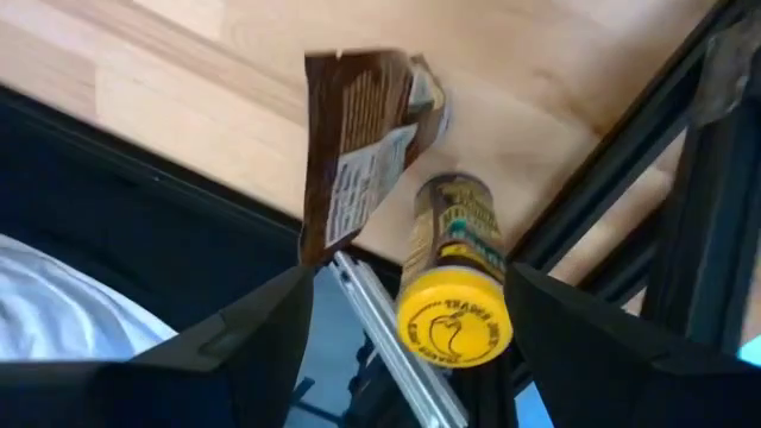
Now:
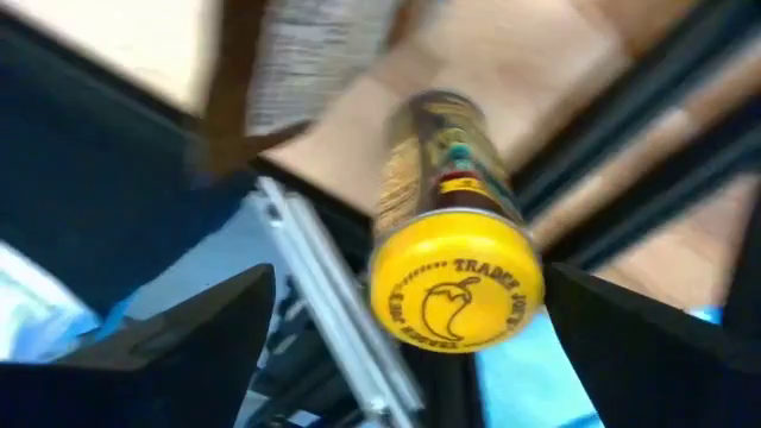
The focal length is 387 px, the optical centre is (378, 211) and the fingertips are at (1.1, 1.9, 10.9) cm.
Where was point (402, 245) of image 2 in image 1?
[414, 291]
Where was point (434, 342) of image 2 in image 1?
[442, 358]
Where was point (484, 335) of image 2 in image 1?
[475, 353]
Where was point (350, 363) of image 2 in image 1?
[408, 391]
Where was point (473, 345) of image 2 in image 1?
[470, 361]
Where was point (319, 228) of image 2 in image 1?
[377, 287]
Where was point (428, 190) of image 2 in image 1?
[434, 253]
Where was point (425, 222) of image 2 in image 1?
[429, 276]
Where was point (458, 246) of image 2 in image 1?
[448, 291]
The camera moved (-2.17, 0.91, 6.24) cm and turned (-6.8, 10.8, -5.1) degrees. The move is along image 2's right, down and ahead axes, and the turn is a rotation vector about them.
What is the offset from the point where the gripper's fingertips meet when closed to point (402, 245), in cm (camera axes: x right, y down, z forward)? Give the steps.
Same point in image 1: (414, 291)
Lens distortion: small
Corrected for the turn = (414, 291) rotated by (6.8, -10.8, 5.1) degrees = (336, 244)
Disparity in x = 336 - 402 = -66 px
Pixels from centre = 336 - 378 = -42 px
Depth = (focal length * move right - pixels from centre * move ahead) / disparity = (387 * (-2.17) - (-42) * 6.24) / (-66) = (-839.79 - (-262.08)) / (-66) = -577.71 / (-66) = 8.8 cm
Right of the camera = (x - centre x) * depth / focal length = (402 - 378) * 8.8 / 387 = 0.5 cm
Down from the camera = (y - centre y) * depth / focal length = (245 - 211) * 8.8 / 387 = 0.8 cm
From the fingertips = (right, down, depth) - fingertips = (0.5, 0.8, 8.8) - (1.1, 1.9, 10.9) = (-0.6, -1.1, -2.1) cm
Would closing now pinch that exact spot? maybe
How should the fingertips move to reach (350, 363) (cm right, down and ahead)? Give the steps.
Same point in image 1: (408, 391)
Lens distortion: small
Corrected for the turn = (408, 391) rotated by (6.8, -10.8, 5.1) degrees = (322, 337)
Disparity in x = 322 - 350 = -28 px
Pixels from centre = 322 - 378 = -56 px
Depth = (focal length * move right - pixels from centre * move ahead) / disparity = (387 * (-2.17) - (-56) * 6.24) / (-28) = (-839.79 - (-349.44)) / (-28) = -490.35 / (-28) = 17.5 cm
Right of the camera = (x - centre x) * depth / focal length = (350 - 378) * 17.5 / 387 = -1.3 cm
Down from the camera = (y - centre y) * depth / focal length = (363 - 211) * 17.5 / 387 = 6.9 cm
From the fingertips = (right, down, depth) - fingertips = (-1.3, 6.9, 17.5) - (1.1, 1.9, 10.9) = (-2.4, 5.0, 6.6) cm
Would closing now pinch that exact spot? no
